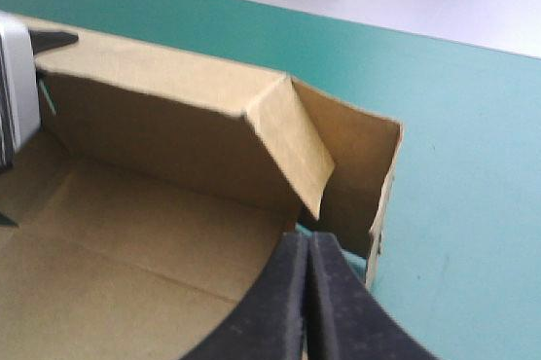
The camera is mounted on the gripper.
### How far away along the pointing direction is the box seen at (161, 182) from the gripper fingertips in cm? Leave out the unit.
37.3

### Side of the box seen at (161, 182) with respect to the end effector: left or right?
left

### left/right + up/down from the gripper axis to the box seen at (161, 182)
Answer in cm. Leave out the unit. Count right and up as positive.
-15.6, -15.6

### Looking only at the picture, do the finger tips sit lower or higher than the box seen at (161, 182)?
lower

